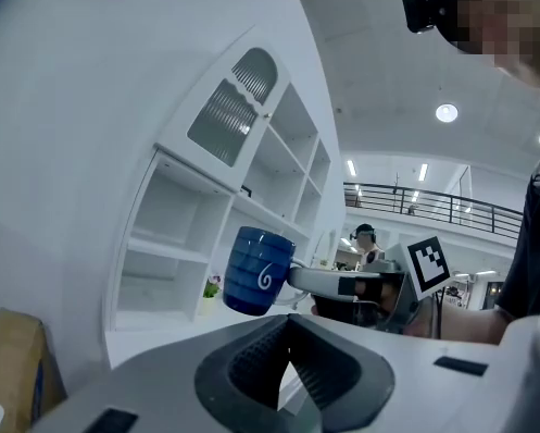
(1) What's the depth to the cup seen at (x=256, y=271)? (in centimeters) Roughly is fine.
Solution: 17 cm
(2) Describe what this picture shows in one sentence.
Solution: A hand-held gripper holds a blue mug in front of a white shelving cabinet in a bright indoor space, with another gripper's dark jaws in the foreground and a person in the background.
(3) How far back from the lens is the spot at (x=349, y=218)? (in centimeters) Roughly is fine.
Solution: 431 cm
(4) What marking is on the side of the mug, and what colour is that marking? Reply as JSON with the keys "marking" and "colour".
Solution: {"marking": "spiral swirl", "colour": "white"}
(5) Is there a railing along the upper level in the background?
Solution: Yes, a dark railing runs along the upper level in the background.
